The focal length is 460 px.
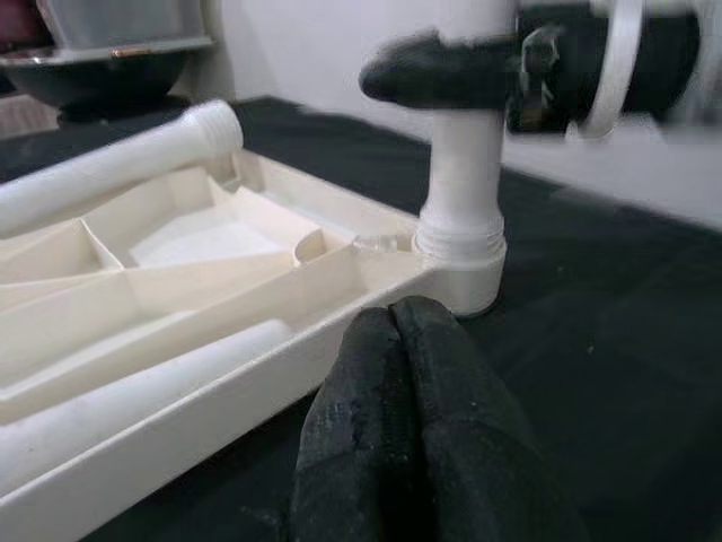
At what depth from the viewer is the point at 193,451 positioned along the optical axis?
19.3 centimetres

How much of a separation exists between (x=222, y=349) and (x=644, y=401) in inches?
8.49

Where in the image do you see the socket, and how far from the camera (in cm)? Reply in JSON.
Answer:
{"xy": [464, 286], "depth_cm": 27.1}

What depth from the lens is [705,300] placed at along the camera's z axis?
30.4 cm

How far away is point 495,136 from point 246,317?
0.165 metres

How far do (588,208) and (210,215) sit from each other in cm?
35.3

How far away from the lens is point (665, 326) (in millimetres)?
283

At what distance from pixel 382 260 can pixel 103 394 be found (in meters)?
0.162

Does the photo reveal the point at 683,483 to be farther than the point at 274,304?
No

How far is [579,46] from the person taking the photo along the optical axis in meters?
0.187

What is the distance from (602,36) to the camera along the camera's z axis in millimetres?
185

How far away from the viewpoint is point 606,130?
0.200m

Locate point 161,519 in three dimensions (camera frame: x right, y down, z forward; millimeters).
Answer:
(-83, 99, 184)

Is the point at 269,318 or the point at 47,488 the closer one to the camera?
the point at 47,488

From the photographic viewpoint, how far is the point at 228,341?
23.1 centimetres

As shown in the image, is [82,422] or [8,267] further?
[8,267]

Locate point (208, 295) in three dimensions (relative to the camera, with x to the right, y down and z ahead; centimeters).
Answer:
(-9.9, 1.4, 28.8)

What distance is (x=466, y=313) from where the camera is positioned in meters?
0.285
